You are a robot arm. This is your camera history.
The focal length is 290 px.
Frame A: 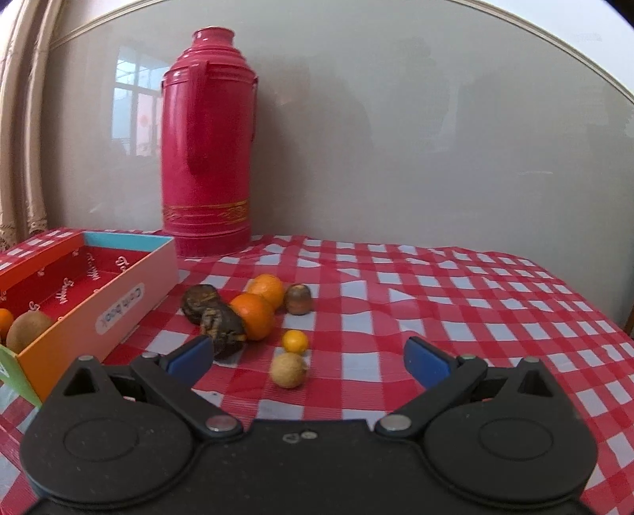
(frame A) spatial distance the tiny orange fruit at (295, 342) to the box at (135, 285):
155 mm
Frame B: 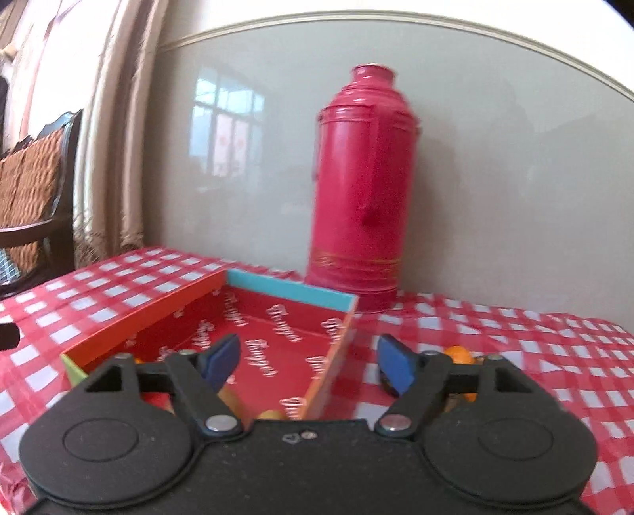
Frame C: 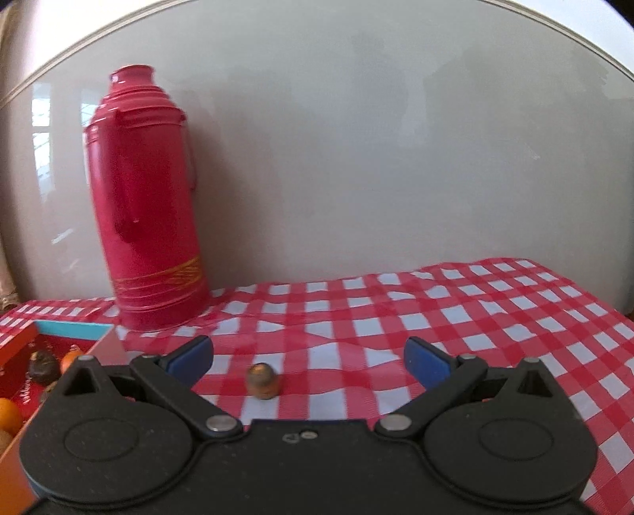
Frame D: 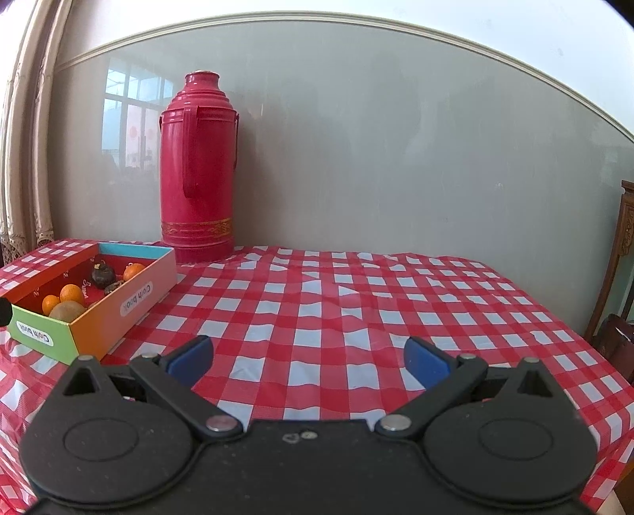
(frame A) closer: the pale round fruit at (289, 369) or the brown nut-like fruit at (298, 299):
the pale round fruit
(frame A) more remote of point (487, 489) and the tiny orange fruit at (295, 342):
the tiny orange fruit at (295, 342)
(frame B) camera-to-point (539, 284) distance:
439 mm
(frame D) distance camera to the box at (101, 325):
238 mm
